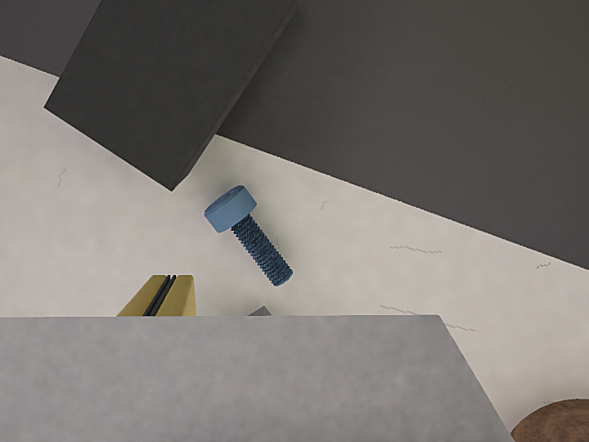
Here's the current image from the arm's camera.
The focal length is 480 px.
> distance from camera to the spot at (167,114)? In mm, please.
156 millimetres
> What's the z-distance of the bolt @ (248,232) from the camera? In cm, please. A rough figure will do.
19 centimetres
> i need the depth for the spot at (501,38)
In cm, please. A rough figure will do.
18 centimetres
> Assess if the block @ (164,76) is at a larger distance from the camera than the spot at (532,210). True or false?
False
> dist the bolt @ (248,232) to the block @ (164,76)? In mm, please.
64 millimetres
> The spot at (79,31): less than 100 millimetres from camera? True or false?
False
